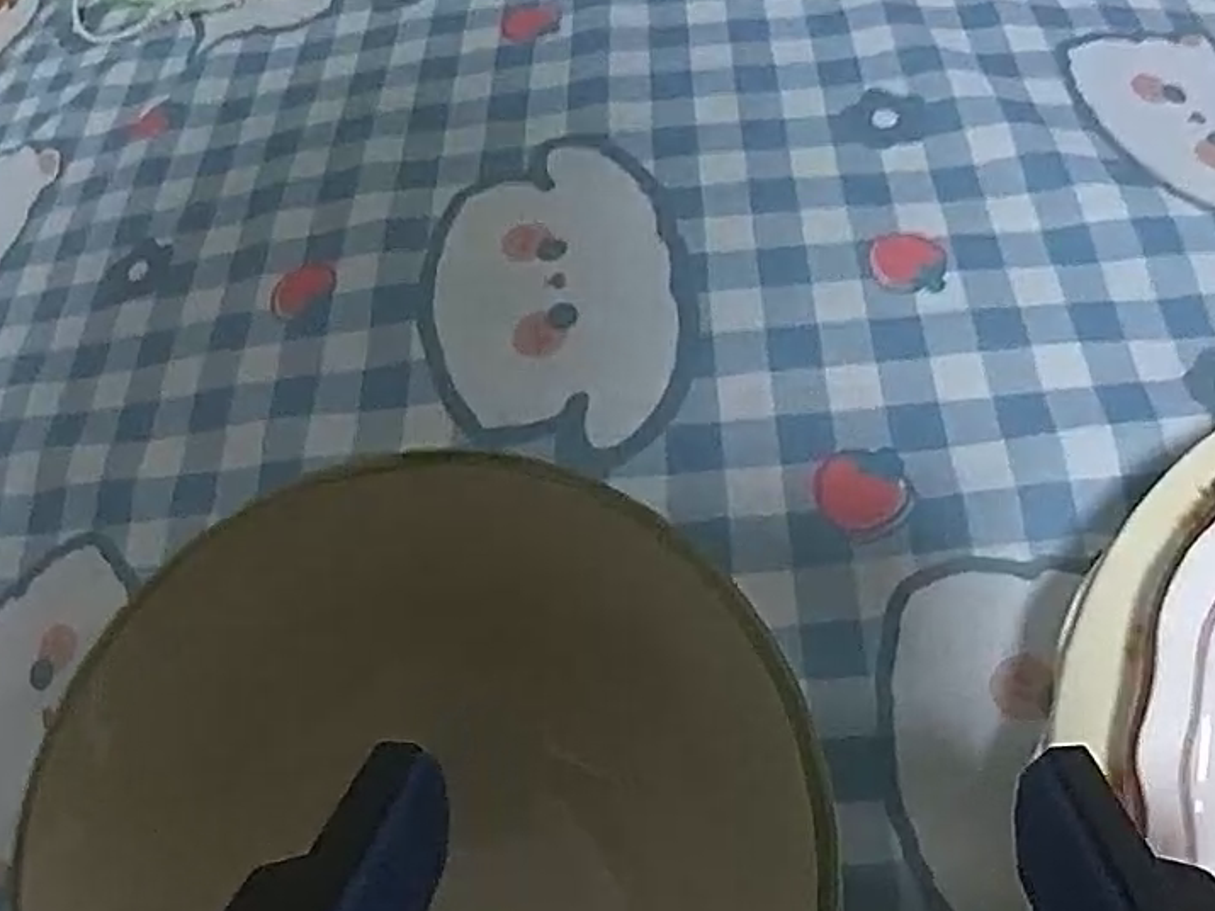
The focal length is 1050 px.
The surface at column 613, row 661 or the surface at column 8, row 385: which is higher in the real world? The surface at column 613, row 661 is higher.
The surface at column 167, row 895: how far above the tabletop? It's 87 mm up.
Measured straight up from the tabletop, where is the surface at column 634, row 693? Its height is 93 mm.
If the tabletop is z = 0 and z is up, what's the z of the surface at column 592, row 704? It's 90 mm up.
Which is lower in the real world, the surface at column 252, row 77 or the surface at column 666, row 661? It's the surface at column 252, row 77.
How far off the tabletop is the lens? The camera is at 230 mm.
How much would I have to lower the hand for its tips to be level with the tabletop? The tips are 99 mm up.
